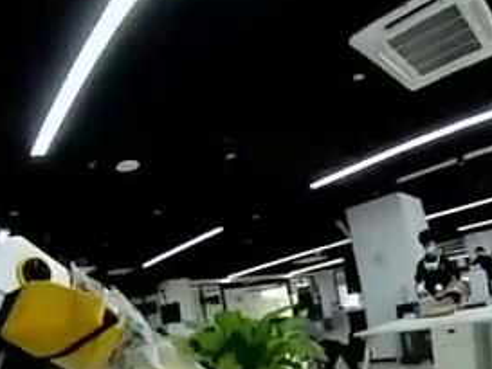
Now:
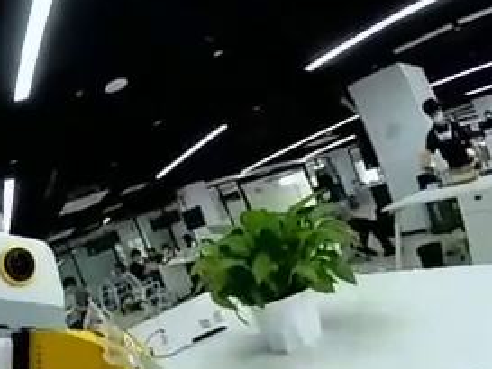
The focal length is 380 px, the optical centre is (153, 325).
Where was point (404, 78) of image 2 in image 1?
[400, 208]
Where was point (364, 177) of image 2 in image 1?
[345, 301]
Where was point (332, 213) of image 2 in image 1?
[304, 329]
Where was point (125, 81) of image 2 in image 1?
[137, 164]
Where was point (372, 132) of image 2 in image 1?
[360, 257]
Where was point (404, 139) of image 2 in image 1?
[390, 268]
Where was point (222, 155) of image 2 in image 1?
[211, 258]
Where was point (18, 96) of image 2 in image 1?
[36, 151]
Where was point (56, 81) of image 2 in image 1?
[73, 148]
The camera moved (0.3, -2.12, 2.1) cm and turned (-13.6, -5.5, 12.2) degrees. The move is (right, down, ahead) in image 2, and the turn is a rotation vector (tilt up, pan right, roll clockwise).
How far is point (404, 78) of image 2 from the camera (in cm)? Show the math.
In image 1: (400, 208)
Lens distortion: too large to triangulate
Depth by eye ≈ 348.1 cm
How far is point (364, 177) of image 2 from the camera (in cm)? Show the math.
In image 1: (345, 301)
Lens distortion: too large to triangulate
Depth by eye ≈ 477.4 cm
